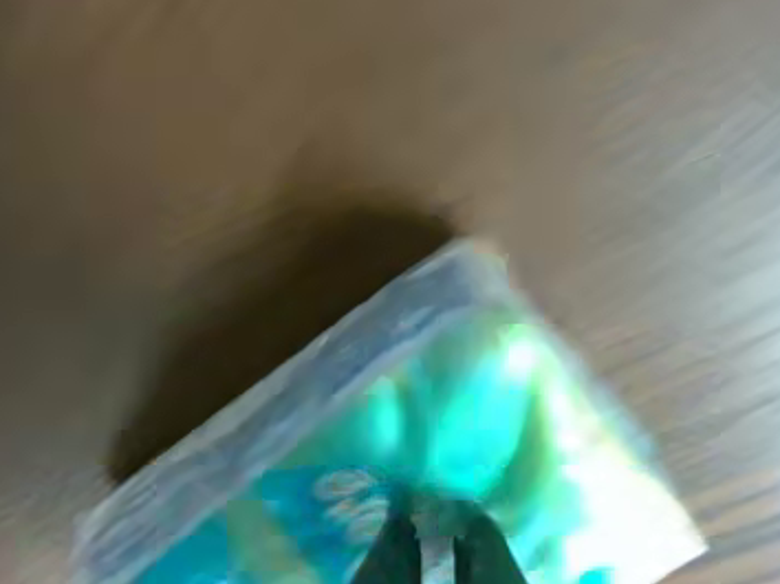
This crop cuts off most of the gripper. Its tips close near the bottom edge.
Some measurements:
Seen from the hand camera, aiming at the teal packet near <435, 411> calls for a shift up.
